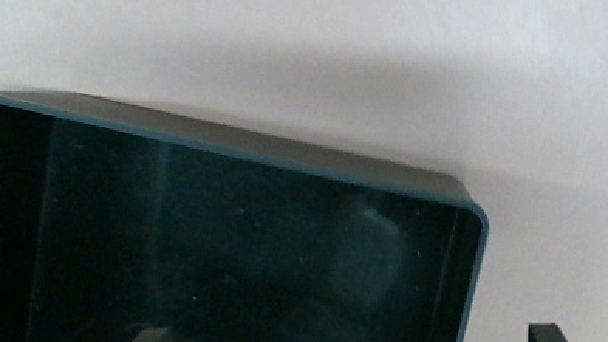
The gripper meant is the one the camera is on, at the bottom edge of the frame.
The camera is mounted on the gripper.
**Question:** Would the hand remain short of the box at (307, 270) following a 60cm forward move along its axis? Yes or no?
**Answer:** no

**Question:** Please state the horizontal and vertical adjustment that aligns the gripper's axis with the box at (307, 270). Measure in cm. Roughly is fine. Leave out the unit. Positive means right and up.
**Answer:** -5, -8

